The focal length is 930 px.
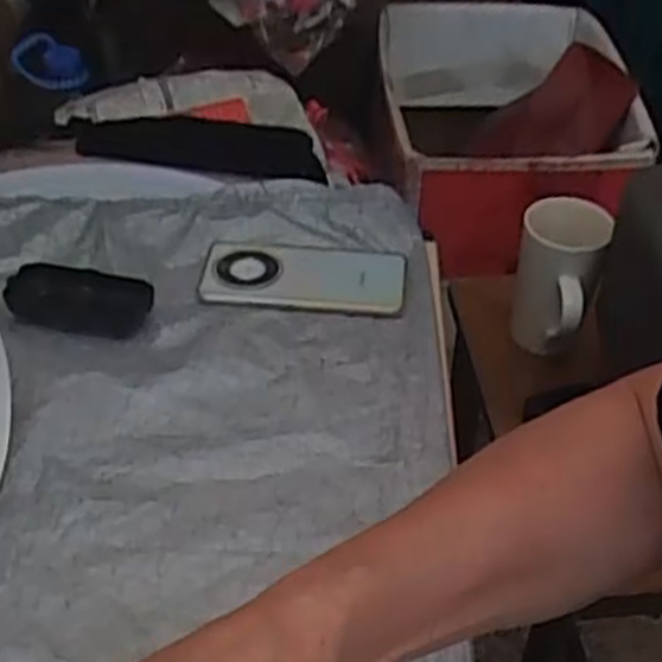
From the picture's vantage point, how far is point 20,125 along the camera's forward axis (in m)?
1.325

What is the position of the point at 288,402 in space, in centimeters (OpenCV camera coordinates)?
(-3.0, 5.1, 64.8)

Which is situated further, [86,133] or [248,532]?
[86,133]

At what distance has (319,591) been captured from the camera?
0.290 meters

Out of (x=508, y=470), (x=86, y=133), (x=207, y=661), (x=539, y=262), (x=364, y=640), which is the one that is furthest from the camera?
(x=86, y=133)

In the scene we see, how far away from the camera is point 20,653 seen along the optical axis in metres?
0.489

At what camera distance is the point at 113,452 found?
606 millimetres

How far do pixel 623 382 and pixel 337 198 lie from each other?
450 mm

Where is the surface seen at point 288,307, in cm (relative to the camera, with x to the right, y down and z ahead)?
(-3.3, -1.8, 72.7)

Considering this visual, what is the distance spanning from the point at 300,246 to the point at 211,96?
0.556 meters

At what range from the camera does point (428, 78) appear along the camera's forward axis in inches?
71.67

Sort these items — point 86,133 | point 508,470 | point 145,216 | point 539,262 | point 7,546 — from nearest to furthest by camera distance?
1. point 508,470
2. point 7,546
3. point 145,216
4. point 539,262
5. point 86,133

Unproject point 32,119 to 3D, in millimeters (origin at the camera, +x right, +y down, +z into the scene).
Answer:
(-423, -299, 1332)

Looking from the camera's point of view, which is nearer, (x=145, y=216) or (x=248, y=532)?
(x=248, y=532)

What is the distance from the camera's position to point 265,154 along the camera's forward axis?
114.7 centimetres

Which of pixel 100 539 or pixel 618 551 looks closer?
pixel 618 551

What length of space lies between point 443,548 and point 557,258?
1.991ft

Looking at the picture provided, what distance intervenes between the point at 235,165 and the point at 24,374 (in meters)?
0.547

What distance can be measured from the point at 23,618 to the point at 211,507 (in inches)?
5.07

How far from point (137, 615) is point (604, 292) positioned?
1.928ft

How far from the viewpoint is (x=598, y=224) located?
0.960 meters

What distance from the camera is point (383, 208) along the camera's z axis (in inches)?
32.80

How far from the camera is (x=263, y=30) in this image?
140.3 centimetres
